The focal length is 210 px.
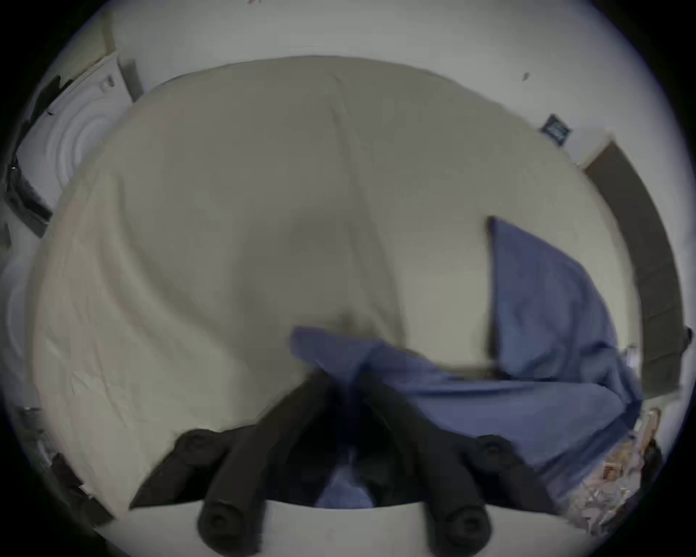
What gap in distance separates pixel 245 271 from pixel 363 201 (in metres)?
0.104

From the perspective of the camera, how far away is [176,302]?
0.381 feet

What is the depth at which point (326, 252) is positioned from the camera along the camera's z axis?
0.458 ft

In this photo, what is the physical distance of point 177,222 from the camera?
0.449ft

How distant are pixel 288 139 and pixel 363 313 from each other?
0.193 meters

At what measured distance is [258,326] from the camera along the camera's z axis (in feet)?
0.391

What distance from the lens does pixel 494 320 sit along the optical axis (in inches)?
5.54

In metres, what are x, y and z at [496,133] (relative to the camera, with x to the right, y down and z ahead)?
(0.297, -0.294, 0.272)

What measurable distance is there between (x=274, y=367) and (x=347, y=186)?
0.147 m

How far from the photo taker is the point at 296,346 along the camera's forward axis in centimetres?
11.7

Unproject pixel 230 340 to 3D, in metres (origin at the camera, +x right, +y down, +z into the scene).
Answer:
(-0.076, 0.039, 0.114)

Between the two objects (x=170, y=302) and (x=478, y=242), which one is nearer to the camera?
(x=170, y=302)

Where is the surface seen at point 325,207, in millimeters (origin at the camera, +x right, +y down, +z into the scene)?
(-18, -55, 152)

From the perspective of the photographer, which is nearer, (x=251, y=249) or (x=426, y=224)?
(x=251, y=249)

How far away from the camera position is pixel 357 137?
190 millimetres

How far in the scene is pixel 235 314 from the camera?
0.120m

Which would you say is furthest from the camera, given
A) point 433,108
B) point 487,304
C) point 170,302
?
point 433,108

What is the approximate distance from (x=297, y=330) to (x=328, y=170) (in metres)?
0.137

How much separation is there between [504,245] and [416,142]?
0.499 ft

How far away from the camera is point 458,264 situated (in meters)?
0.149

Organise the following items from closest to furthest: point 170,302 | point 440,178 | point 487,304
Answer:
point 170,302 < point 487,304 < point 440,178

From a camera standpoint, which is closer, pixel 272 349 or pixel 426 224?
pixel 272 349

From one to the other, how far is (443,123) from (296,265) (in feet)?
1.031
